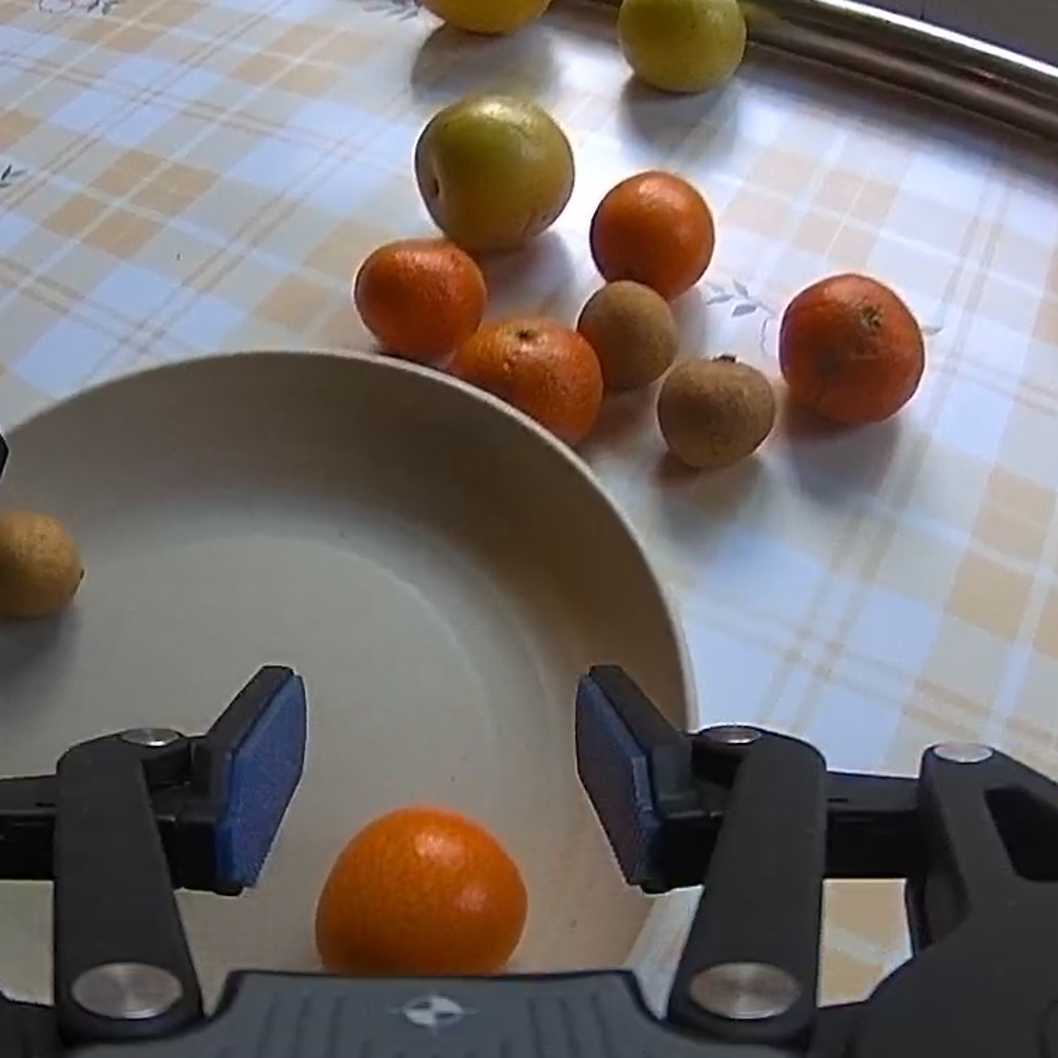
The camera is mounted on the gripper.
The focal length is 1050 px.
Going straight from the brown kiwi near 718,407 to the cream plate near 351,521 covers 9 cm.
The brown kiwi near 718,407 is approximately 3 cm in width.
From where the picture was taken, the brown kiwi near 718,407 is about 24 cm away.
